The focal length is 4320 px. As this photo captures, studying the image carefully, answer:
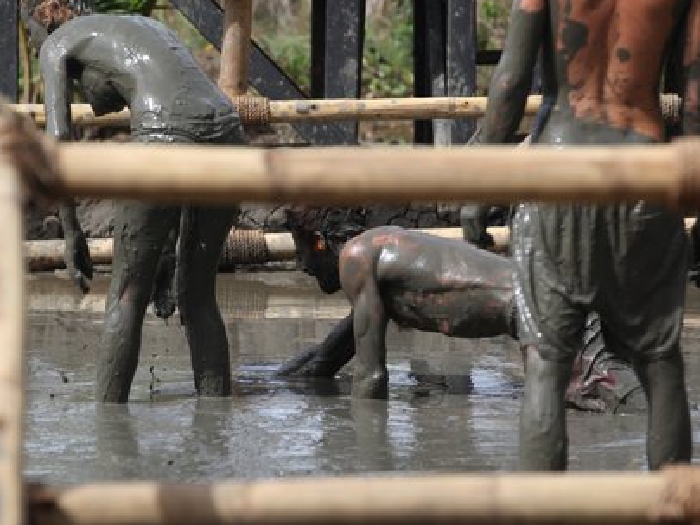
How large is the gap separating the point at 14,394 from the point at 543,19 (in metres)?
3.52

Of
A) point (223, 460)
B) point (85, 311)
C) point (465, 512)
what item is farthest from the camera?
point (85, 311)

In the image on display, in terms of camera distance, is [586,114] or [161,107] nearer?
[586,114]

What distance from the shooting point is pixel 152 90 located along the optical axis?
15254mm

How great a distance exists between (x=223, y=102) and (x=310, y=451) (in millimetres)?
2227

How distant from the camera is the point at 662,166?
27.5 ft

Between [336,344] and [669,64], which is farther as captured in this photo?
[336,344]

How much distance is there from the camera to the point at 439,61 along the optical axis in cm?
2476

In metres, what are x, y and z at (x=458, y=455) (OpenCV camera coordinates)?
(0.34, 0.61, 13.60)

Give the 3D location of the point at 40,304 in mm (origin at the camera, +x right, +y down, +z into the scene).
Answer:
(-1488, 204, 20755)

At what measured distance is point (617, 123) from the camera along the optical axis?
441 inches

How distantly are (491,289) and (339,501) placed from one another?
6.96 m

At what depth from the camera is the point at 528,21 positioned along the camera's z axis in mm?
11111

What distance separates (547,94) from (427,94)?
1465 centimetres

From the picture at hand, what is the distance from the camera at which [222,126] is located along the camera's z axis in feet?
50.7

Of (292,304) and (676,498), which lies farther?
(292,304)

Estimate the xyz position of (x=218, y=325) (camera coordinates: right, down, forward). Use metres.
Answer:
(-0.48, 0.23, 15.76)

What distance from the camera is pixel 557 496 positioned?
8.19 metres

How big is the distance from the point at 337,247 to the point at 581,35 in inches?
226

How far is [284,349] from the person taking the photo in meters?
18.5

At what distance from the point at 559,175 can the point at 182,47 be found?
736 centimetres

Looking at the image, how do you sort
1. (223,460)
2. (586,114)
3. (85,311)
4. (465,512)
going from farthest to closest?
(85,311) > (223,460) > (586,114) > (465,512)

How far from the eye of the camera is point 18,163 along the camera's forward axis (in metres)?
8.13
